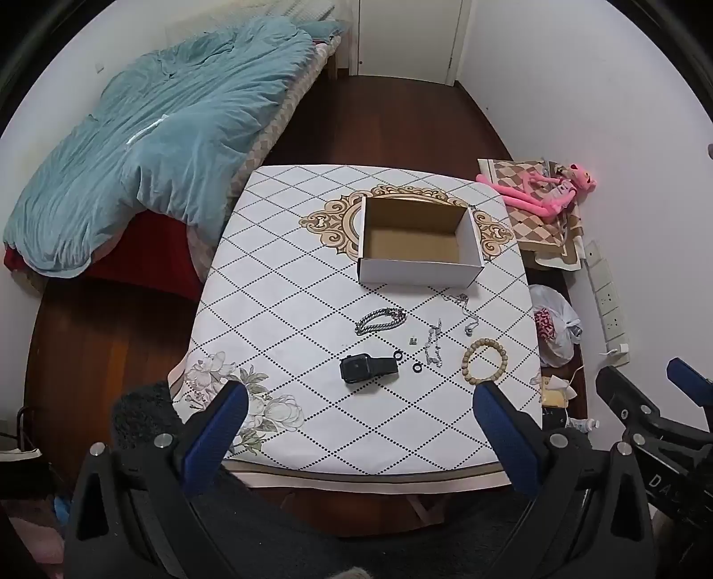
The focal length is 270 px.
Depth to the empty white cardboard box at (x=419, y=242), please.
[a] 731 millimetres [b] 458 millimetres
b
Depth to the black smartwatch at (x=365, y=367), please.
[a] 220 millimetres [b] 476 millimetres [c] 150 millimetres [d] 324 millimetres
d
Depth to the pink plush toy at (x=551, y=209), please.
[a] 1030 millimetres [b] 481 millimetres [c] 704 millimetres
c
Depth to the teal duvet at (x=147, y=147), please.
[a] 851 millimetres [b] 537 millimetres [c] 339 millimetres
c
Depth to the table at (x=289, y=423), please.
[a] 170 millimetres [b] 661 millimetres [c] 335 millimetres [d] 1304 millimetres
c
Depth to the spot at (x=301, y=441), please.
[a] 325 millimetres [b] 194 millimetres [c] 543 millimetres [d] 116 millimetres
a
